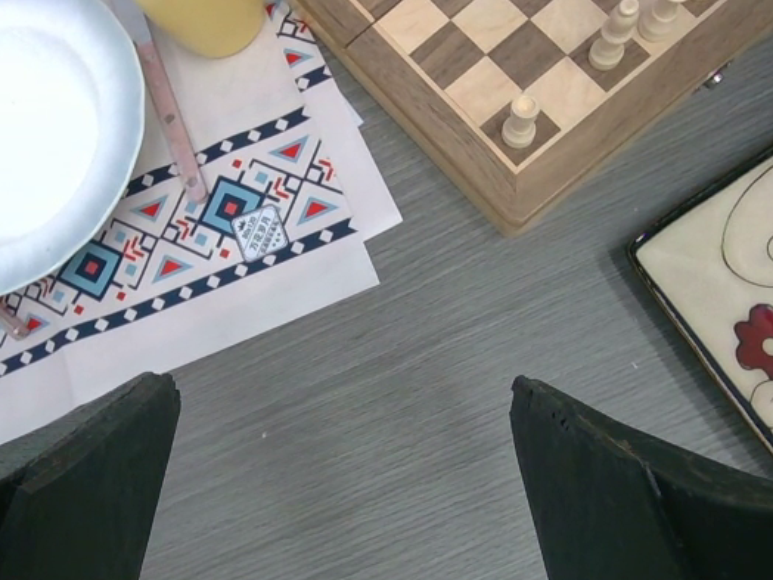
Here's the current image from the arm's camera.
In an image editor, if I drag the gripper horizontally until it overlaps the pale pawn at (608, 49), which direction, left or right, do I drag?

Right

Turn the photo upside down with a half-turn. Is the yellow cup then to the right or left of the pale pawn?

Right

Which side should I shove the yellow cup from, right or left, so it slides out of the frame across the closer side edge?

Right

